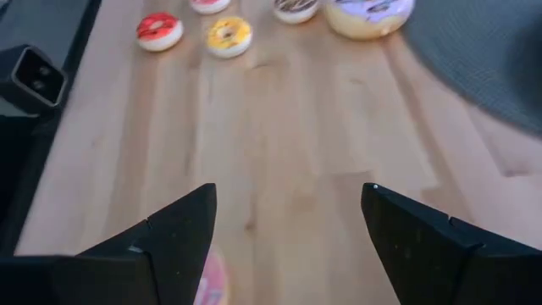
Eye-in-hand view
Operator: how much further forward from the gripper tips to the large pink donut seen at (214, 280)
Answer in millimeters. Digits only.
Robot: 44
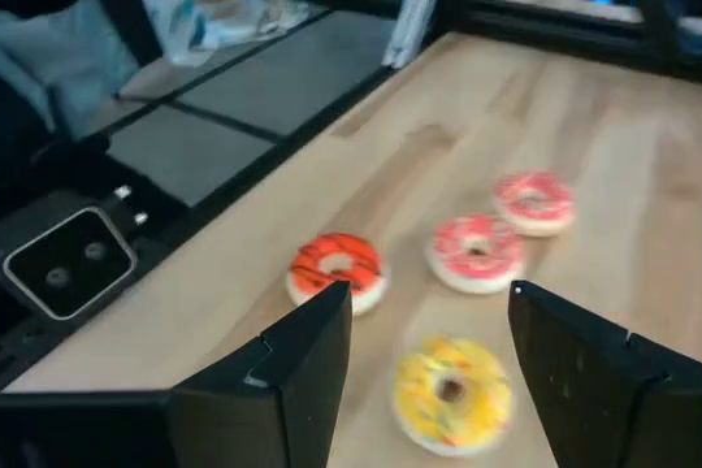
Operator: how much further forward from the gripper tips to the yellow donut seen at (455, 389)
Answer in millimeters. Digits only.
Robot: 43
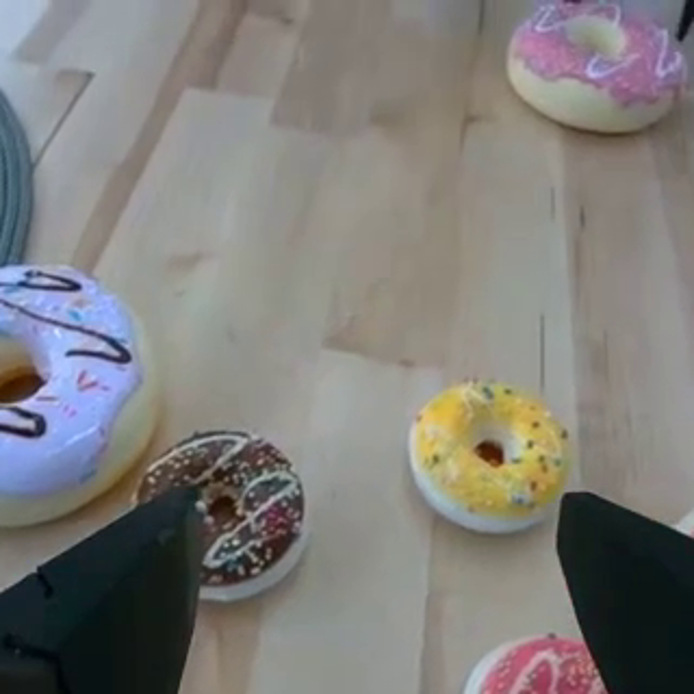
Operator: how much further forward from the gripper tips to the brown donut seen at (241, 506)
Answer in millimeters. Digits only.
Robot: 71
